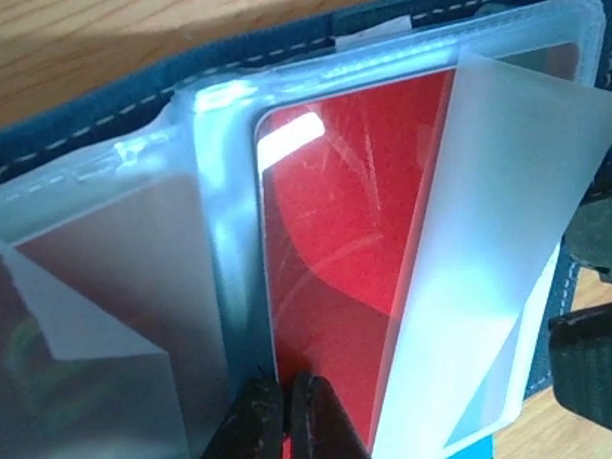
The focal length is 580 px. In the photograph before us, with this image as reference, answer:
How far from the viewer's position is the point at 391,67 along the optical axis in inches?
3.06

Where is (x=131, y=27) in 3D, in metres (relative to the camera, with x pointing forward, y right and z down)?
(0.062, -0.019, -0.022)

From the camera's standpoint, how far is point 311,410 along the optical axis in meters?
0.08

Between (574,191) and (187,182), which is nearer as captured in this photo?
(187,182)

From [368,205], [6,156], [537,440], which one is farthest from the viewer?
[537,440]

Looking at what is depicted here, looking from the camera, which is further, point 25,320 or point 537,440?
point 537,440

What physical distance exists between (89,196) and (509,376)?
0.10 meters

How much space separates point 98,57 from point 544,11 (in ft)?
0.21

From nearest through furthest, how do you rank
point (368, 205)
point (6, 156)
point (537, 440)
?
point (6, 156) → point (368, 205) → point (537, 440)

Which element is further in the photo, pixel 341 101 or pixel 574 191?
pixel 574 191

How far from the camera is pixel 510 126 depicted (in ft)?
0.30

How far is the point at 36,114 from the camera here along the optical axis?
0.203 feet

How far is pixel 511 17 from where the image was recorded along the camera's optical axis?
0.275 ft

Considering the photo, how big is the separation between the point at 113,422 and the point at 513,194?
7.2 centimetres

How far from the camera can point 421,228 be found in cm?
9.4

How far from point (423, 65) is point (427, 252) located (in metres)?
0.03

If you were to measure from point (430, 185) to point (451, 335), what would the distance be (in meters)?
0.03

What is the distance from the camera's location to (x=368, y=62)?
2.98 inches

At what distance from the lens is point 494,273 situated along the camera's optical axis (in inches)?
4.09

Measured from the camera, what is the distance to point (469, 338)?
0.358ft

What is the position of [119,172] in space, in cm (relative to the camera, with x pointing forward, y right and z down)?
(6.8, -2.2, -0.7)

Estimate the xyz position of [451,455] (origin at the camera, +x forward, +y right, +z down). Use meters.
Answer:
(0.148, 0.036, 0.056)

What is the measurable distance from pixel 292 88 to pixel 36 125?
0.100 feet
